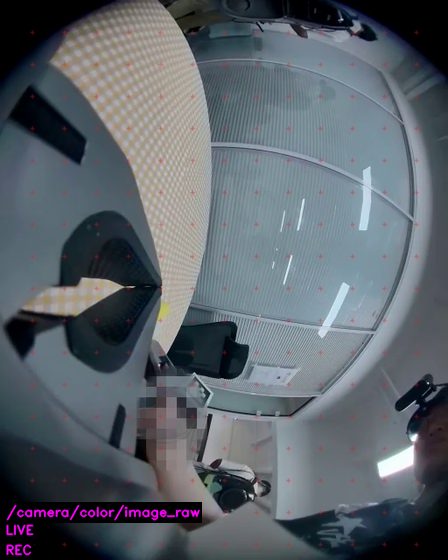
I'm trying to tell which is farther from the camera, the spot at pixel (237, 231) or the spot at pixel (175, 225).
spot at pixel (237, 231)
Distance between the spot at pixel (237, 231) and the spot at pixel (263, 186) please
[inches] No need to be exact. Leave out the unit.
12
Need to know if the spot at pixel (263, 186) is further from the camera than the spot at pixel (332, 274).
No
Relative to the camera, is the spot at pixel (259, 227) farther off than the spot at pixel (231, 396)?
No
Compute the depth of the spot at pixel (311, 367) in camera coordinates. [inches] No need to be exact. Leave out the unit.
41
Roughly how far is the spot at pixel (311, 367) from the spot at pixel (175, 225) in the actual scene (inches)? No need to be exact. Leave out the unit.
62
